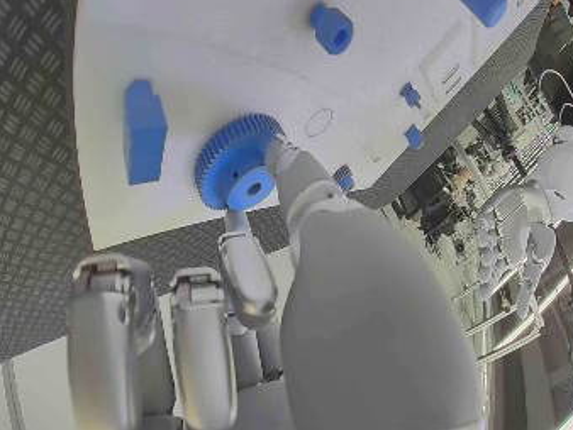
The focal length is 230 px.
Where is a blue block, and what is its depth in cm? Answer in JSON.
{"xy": [146, 131], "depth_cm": 6.1}
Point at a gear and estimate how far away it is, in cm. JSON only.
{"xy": [238, 165], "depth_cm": 12.3}
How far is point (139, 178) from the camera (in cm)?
7.1
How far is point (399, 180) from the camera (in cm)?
53.6
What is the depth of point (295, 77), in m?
0.115
